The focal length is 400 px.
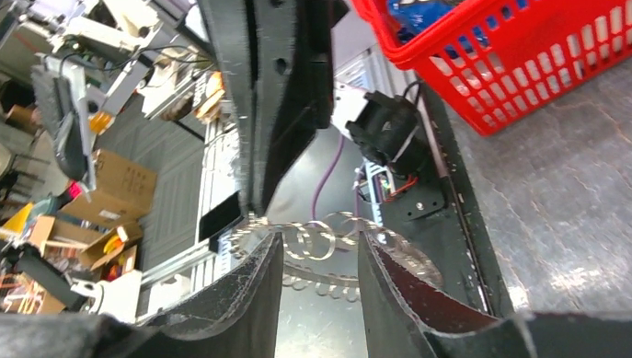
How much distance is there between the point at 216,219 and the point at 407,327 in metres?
0.857

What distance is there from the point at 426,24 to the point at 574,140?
235 millimetres

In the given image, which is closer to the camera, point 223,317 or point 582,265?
point 223,317

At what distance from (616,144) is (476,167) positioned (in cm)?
16.5

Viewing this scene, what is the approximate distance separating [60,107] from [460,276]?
2.108ft

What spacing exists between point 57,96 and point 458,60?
610 mm

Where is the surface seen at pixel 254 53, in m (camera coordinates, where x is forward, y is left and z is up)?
(0.218, 0.033, 0.068)

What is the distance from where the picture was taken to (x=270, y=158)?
0.729 feet

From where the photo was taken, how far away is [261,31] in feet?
0.688

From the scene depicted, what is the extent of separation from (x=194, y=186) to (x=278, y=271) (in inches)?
107.90

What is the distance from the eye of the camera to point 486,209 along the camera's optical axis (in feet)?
1.714

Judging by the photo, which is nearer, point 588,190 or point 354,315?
point 588,190

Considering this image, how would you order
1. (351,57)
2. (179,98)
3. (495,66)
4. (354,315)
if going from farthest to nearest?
1. (179,98)
2. (351,57)
3. (354,315)
4. (495,66)

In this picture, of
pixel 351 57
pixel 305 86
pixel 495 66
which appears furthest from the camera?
pixel 351 57

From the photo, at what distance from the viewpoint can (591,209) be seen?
44.3cm

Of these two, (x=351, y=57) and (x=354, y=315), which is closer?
(x=354, y=315)

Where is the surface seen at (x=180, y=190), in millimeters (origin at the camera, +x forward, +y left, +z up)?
(2842, 962, -87)

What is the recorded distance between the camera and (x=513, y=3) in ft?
1.243

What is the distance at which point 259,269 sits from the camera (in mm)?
105

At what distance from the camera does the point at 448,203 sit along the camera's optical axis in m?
0.559

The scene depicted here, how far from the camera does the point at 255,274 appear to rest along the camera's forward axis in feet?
0.331

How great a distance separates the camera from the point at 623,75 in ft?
1.590

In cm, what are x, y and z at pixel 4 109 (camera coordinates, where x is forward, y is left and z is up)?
(491.1, 380.3, 85.0)
